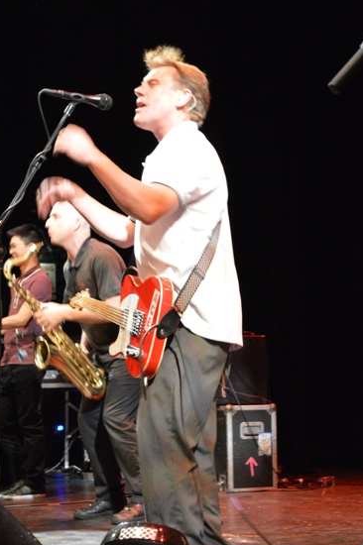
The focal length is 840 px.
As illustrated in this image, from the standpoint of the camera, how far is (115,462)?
5.25m

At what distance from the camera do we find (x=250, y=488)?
664cm

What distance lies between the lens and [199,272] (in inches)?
106

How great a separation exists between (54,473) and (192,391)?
6.29 metres

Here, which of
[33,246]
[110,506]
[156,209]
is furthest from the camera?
[33,246]

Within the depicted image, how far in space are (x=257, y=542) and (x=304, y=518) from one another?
94cm

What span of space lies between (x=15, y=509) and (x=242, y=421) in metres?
2.00

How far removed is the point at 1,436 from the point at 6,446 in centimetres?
15

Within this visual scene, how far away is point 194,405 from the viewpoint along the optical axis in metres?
2.63

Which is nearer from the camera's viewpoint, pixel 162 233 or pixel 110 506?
pixel 162 233

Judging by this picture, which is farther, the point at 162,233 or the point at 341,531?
the point at 341,531

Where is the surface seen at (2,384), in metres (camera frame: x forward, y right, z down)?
(6.64, -1.42, 0.89)

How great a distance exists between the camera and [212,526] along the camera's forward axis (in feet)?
9.37

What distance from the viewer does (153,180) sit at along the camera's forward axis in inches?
108

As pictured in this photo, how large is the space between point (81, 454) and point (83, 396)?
12.8 ft

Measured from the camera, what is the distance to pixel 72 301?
177 inches

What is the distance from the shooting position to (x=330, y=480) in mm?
6747

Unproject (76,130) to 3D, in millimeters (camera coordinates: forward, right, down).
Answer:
(2676, -332, -452)

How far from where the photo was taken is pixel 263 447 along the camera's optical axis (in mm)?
6846

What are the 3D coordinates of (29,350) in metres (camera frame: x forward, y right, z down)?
(6.56, -1.19, 0.61)

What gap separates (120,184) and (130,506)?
9.33 ft

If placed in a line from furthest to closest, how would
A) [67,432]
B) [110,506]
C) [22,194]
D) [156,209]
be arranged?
[67,432]
[110,506]
[22,194]
[156,209]
